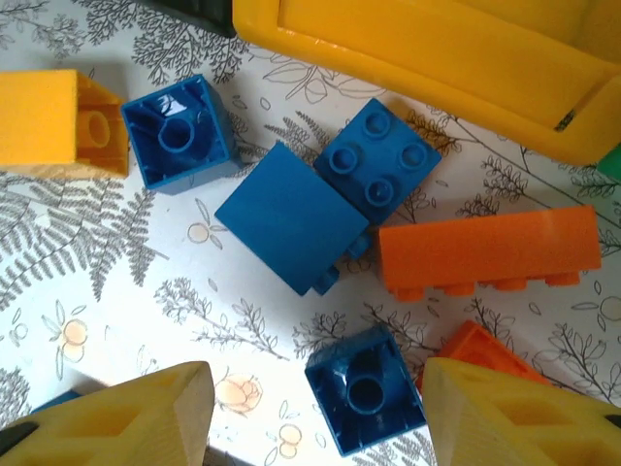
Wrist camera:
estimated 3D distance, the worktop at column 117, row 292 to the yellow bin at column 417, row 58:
14.1 centimeters
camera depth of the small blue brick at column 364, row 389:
12.5 centimeters
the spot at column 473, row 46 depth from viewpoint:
10.3 centimeters
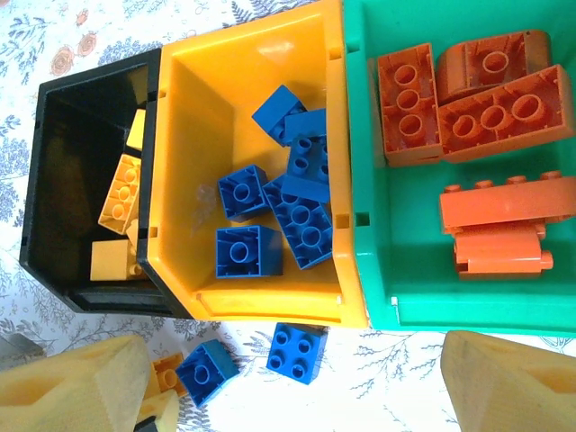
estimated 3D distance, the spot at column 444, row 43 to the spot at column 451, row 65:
1.3 centimeters
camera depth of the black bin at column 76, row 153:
28.3 centimeters
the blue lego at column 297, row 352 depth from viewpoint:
22.6 centimeters
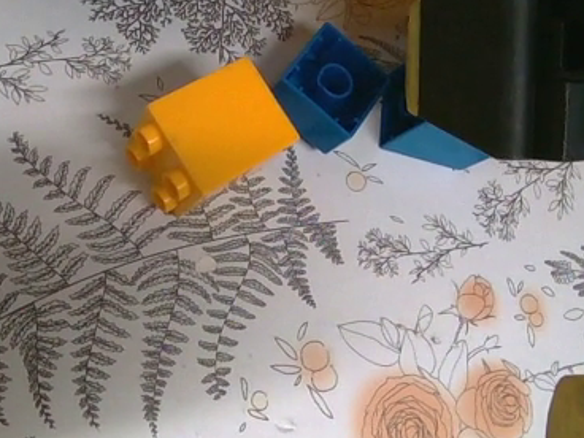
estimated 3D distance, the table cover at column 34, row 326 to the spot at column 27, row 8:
10.5 centimeters
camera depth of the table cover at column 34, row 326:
17.9 centimeters
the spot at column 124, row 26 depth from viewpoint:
21.1 centimeters
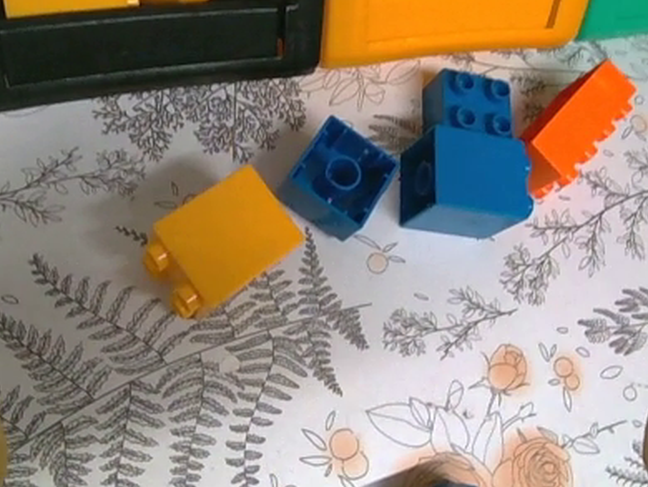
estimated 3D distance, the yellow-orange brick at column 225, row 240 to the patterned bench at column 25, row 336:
7.2 centimeters
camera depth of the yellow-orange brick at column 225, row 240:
20.3 centimeters
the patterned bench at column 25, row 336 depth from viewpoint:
20.8 centimeters
